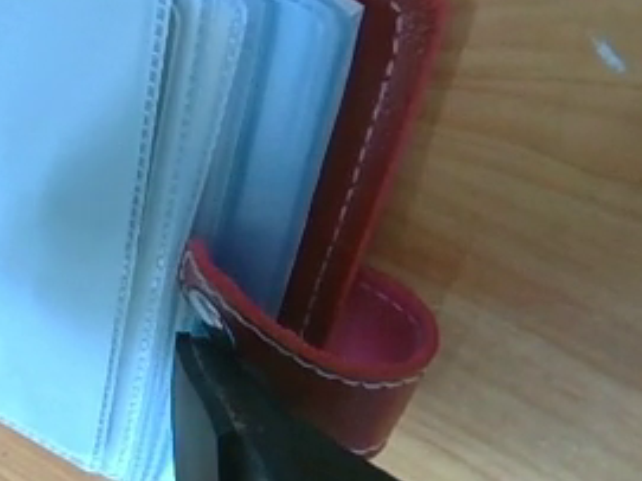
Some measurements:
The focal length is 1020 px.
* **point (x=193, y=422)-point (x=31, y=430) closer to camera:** point (x=193, y=422)
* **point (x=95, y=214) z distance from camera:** 138 millimetres
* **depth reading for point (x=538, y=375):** 139 millimetres
